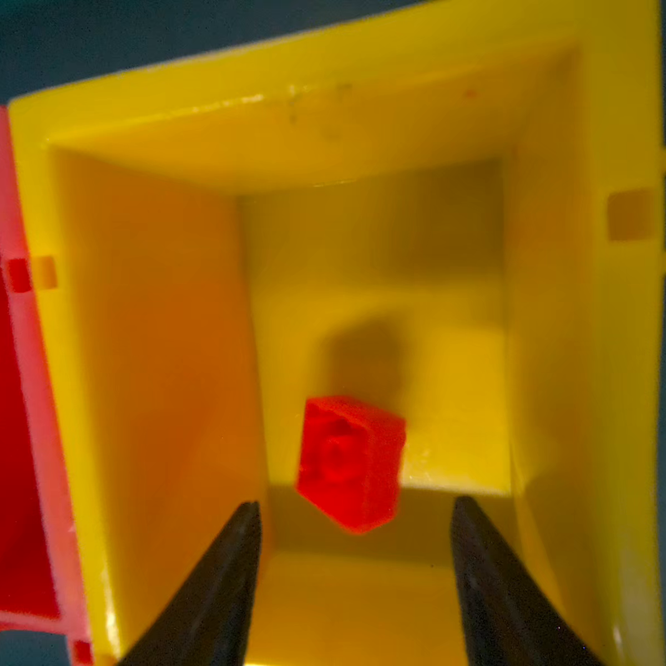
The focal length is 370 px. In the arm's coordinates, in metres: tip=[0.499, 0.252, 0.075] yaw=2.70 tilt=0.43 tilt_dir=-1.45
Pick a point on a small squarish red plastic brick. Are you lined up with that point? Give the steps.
Small squarish red plastic brick: pixel (352, 460)
Going straight down, the gripper lands at: (373, 492)
Error right in the image ≈ -0.007 m
Error up in the image ≈ 0.008 m
Image right, in the arm's axes = (cos(yaw), sin(yaw)) = (cos(2.70), sin(2.70)) = (-0.904, 0.427)
Image up, in the arm's axes = (-sin(yaw), cos(yaw)) = (-0.427, -0.904)
Move = error right × image right + error up × image up = -0.007 × (-0.904, 0.427) + 0.008 × (-0.427, -0.904) = (0.003, -0.010) m
New position = tip + move = (0.499, 0.252) + (0.003, -0.010) = (0.502, 0.242) m
Length of the move = √(0.003² + (-0.010)²) = 0.010 m
Lined up (within 0.02 m)? 0.010 < 0.02, so yes
